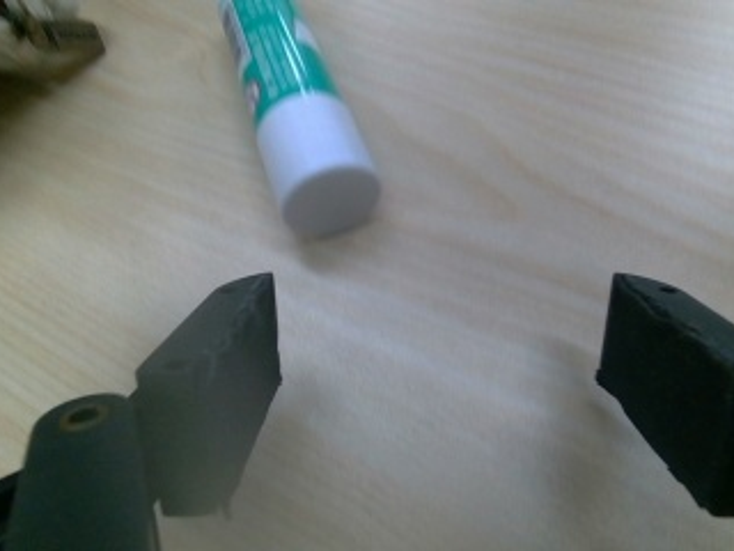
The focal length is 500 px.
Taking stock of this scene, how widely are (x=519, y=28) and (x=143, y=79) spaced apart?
0.429 feet

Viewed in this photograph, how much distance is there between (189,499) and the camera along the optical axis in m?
0.068

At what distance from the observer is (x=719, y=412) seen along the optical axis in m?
0.064

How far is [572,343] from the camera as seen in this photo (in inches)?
4.57

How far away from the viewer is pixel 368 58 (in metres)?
0.170

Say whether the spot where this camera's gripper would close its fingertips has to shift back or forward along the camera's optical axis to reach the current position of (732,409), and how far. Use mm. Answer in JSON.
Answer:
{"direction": "back", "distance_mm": 50}

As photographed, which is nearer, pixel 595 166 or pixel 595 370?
pixel 595 370

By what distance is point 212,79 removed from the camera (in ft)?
0.554

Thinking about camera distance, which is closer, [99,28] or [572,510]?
[572,510]

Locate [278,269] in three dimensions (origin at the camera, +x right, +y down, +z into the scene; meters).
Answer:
(-0.023, -0.001, 0.131)

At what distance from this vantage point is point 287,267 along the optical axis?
0.132 m

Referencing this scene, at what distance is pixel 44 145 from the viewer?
159 mm

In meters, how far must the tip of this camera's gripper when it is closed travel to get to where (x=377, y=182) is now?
0.035

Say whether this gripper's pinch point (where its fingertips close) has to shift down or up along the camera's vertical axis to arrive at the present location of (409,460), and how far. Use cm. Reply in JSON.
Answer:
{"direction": "down", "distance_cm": 3.3}

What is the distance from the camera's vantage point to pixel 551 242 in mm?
130

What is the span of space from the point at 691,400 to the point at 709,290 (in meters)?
0.067

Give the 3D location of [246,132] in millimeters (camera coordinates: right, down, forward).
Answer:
(-37, -44, 156)

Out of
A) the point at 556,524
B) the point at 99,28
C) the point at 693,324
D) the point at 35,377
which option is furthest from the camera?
the point at 99,28

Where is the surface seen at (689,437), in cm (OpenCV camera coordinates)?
(4.7, 2.4, 7.0)

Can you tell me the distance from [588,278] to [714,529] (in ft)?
0.194

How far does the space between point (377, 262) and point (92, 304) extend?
7.3cm

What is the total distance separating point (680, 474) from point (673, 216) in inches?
3.29

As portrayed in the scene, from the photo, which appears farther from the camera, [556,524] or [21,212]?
[21,212]

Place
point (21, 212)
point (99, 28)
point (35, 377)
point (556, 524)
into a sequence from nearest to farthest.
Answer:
point (556, 524) → point (35, 377) → point (21, 212) → point (99, 28)

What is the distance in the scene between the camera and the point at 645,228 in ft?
0.426

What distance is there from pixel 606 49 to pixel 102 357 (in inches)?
7.08

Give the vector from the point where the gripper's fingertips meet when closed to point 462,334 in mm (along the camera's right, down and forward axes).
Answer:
(7, 8, 8)
